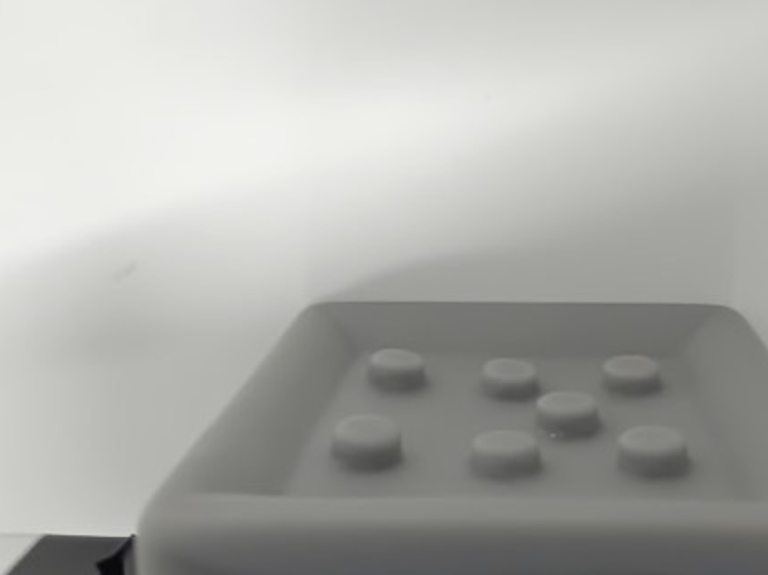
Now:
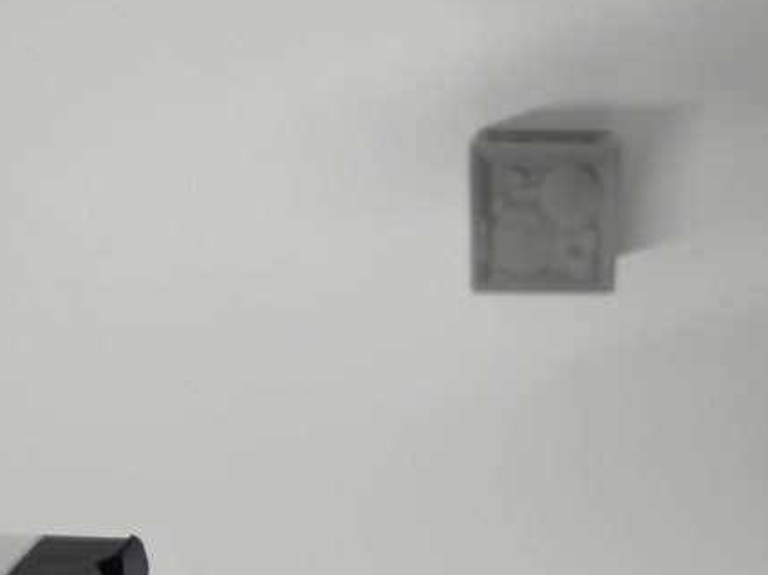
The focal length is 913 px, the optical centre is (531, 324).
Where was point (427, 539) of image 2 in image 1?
out of view
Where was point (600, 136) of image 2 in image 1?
[716, 341]
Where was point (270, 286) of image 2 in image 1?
out of view
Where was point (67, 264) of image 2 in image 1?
out of view
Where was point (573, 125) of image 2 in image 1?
[616, 288]
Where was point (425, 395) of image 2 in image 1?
out of view
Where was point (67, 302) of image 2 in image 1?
out of view
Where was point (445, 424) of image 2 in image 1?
out of view
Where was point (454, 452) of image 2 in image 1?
out of view
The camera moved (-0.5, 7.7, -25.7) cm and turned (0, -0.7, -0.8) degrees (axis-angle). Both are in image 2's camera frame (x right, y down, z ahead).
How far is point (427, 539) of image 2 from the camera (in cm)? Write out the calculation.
Same point in image 1: out of view, so can't triangulate
Depth ~ 43.0 cm
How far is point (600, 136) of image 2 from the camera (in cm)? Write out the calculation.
Same point in image 1: (716, 341)
Lens distortion: small
Without the rotation = (716, 341) rotated by (0, 0.7, 0.8) degrees = (727, 344)
Parallax in y = 344 - 136 = 208 px
Pixels from centre = 344 - 324 = 20 px
Depth = (focal length * move down - pixels from centre * move ahead) / parallax = (913 * 7.7 - 20 * (-25.7)) / 208 = (7030.1 - (-514)) / 208 = 7544.1 / 208 = 36.3 cm
